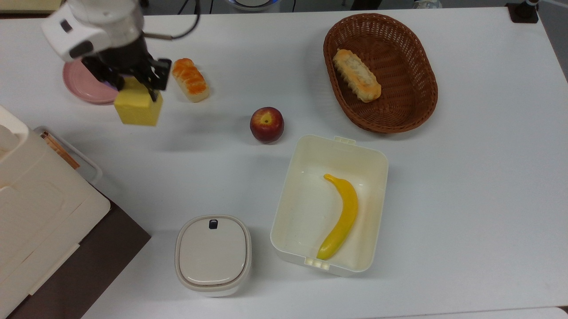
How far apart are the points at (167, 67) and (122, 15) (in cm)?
13.5
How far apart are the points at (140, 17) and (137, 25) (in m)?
0.013
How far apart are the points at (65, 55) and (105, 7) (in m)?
0.086
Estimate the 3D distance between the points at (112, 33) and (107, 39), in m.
0.011
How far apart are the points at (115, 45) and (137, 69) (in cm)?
9.3
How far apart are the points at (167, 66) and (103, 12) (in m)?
0.156
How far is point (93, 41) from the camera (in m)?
0.521
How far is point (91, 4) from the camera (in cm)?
47.9
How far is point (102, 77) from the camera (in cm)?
66.6
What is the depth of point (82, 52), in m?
0.526
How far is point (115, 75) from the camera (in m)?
0.648
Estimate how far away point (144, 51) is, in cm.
60.5
